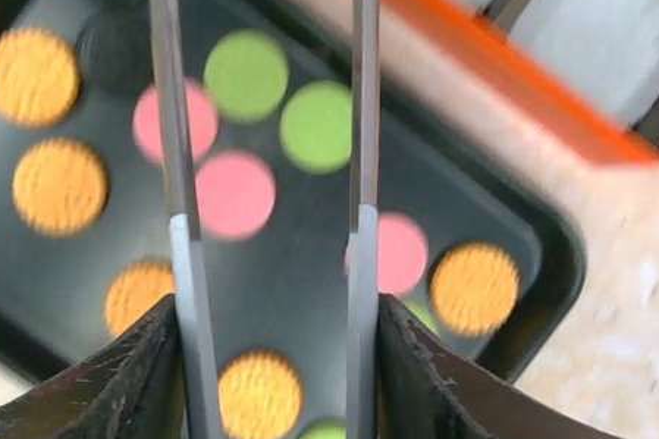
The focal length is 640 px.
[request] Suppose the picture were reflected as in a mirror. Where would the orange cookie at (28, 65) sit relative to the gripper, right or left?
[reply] right
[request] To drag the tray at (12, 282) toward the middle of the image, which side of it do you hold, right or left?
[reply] right
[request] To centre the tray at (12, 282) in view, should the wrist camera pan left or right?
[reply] left
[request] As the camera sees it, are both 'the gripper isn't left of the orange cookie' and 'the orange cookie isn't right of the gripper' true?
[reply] yes
